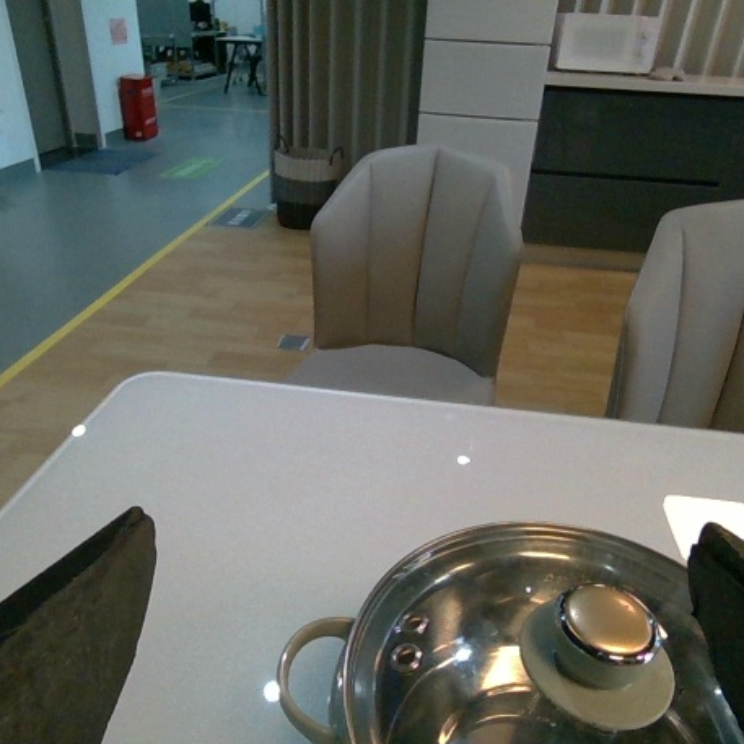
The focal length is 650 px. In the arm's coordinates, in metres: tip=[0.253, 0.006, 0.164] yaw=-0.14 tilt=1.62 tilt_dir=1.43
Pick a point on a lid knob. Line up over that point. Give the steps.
Lid knob: pixel (606, 630)
Spot straight below the gripper: below the picture
Gap right in the picture ≈ 0.104 m
Gap up in the picture ≈ 0.122 m
Picture right, in the arm's axes = (cos(yaw), sin(yaw)) = (cos(-0.14), sin(-0.14)) = (0.990, -0.140)
Picture up, in the arm's axes = (-sin(yaw), cos(yaw)) = (0.140, 0.990)
Move = gap right × picture right + gap up × picture up = 0.104 × (0.990, -0.140) + 0.122 × (0.140, 0.990) = (0.120, 0.106) m
Target = tip + move = (0.253, 0.006) + (0.120, 0.106) = (0.373, 0.112) m
Length of the move = √(0.120² + 0.106²) = 0.160 m
Lined up already (within 0.02 m)? 0.160 ≥ 0.02, so no
